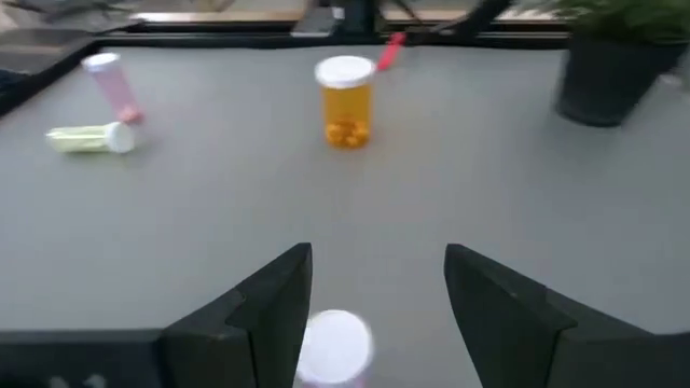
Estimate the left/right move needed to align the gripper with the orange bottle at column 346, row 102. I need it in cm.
left: 1.2 centimeters
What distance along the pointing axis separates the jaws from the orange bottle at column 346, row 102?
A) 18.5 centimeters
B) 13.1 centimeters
A
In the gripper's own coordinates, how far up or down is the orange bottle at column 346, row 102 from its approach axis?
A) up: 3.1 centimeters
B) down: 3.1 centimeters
A
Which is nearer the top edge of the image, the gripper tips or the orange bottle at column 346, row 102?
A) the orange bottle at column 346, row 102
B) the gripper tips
A
